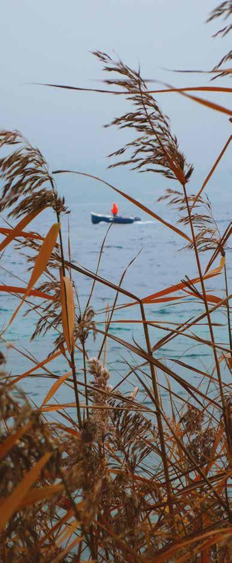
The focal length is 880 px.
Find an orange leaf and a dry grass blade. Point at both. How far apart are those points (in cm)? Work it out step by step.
Orange leaf: at (176, 288), depth ≈ 188.2 cm
Dry grass blade: at (130, 200), depth ≈ 177.8 cm
Offset in the image plane ≈ 20.4 cm
Depth offset = 188.2 - 177.8 = 10.4 cm
Straight-line distance = √(offset in the image plane² + depth offset²) = √(20.4² + 10.4²) = 22.9 cm
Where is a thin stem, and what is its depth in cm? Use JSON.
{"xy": [66, 308], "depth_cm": 165.5}
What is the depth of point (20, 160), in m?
1.72
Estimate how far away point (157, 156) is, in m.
1.93
